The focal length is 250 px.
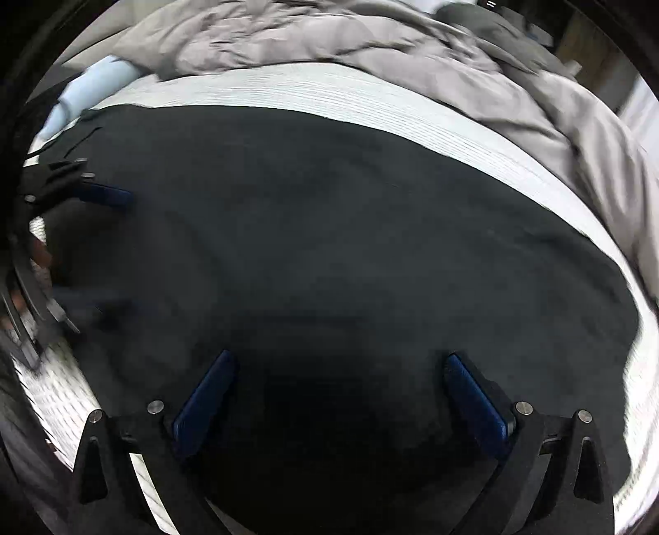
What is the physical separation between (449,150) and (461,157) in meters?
0.020

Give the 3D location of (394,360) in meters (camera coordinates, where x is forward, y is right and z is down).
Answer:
(0.115, 0.028, 0.039)

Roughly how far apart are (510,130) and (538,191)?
15.2cm

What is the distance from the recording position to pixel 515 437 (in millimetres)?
51

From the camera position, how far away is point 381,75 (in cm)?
43.1

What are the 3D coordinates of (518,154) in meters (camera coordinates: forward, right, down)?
(0.362, 0.368, -0.254)

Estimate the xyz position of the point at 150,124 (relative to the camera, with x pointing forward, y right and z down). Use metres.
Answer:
(0.261, -0.296, -0.248)

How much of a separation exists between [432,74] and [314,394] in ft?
2.011

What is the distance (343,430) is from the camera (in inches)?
3.83

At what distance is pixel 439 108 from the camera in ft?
1.296

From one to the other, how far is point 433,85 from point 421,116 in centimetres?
13.4

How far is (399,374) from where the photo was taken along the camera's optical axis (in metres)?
0.112

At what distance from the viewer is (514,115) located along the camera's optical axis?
333 mm

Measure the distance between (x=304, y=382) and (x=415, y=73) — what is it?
613 mm

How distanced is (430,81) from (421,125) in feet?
0.603

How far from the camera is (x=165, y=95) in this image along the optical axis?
15.24 inches

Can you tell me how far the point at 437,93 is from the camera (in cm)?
38.9

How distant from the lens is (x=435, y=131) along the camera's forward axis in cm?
34.3
